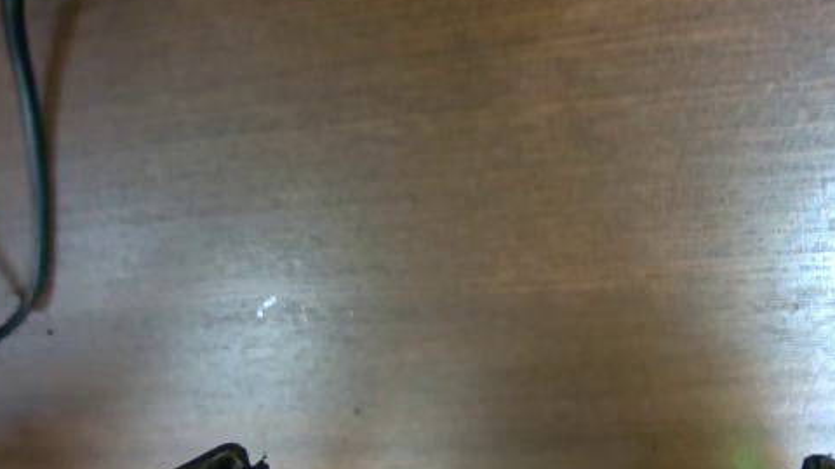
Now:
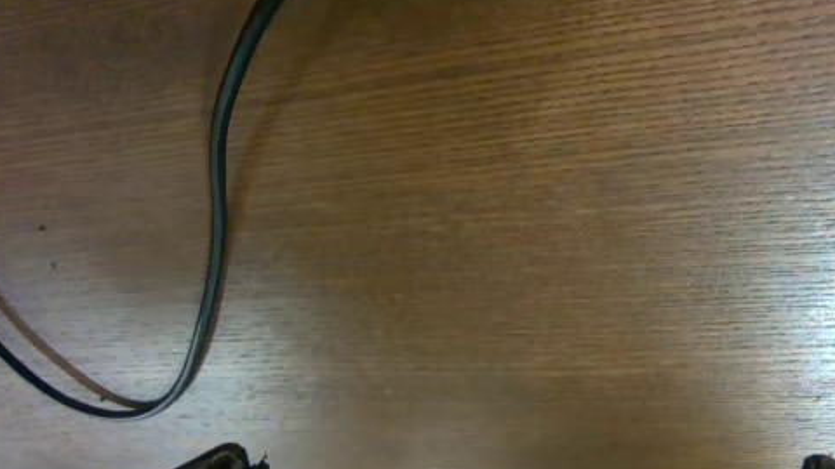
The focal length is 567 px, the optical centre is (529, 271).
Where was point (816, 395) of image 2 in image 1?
[794, 304]
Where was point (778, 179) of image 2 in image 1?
[758, 65]
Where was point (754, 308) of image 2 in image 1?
[730, 211]
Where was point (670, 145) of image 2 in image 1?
[641, 27]
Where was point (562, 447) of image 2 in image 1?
[534, 367]
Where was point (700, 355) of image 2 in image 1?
[674, 264]
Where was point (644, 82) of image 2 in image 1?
out of view
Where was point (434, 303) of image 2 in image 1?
[392, 215]
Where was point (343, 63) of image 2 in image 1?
out of view
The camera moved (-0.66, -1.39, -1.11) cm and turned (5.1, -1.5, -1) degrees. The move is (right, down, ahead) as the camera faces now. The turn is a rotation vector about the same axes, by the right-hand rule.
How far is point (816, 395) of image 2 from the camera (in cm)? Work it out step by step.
Same point in image 1: (794, 304)
Lens distortion: small
With the camera's turn undone = (794, 304) rotated by (-5.1, 1.5, 1) degrees = (814, 361)
Disparity in y = 361 − 395 = -34 px
Pixels from centre = 361 − 271 = 90 px
Depth = (focal length × move down − pixels from centre × move ahead) ÷ disparity = (567 × (-1.39) − 90 × (-1.11)) ÷ (-34) = (-788.13 − (-99.9)) ÷ (-34) = -688.23 ÷ (-34) = 20.2 cm
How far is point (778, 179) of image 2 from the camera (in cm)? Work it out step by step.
Same point in image 1: (758, 65)
Lens distortion: small
With the camera's turn undone = (758, 65) rotated by (-5.1, 1.5, 1) degrees = (772, 123)
Disparity in y = 123 − 179 = -56 px
Pixels from centre = 123 − 271 = -148 px
Depth = (focal length × move down − pixels from centre × move ahead) ÷ disparity = (567 × (-1.39) − (-148) × (-1.11)) ÷ (-56) = (-788.13 − 164.28) ÷ (-56) = -952.41 ÷ (-56) = 17.0 cm
